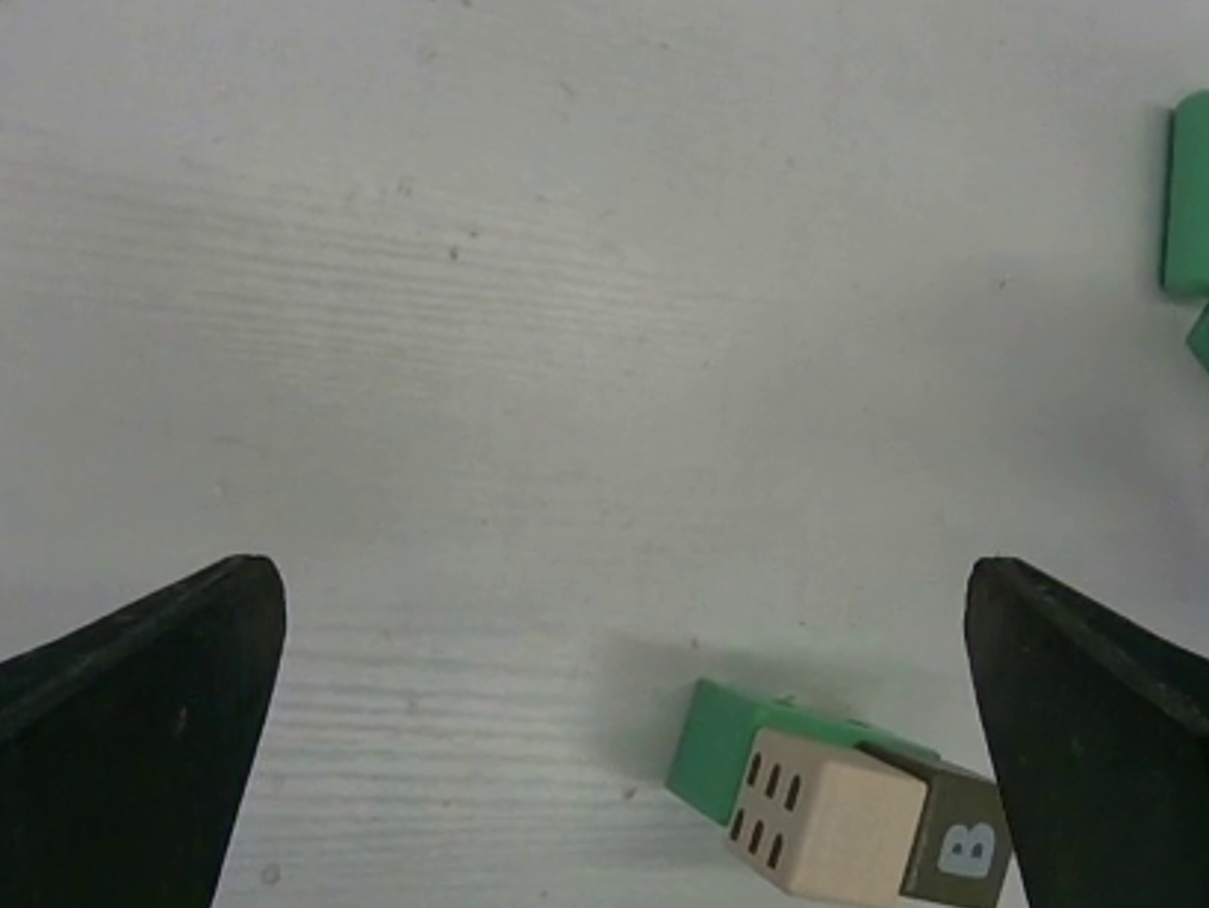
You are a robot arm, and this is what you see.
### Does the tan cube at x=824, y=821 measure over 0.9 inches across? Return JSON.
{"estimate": true}

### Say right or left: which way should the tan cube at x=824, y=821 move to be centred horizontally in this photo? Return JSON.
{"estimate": "left"}

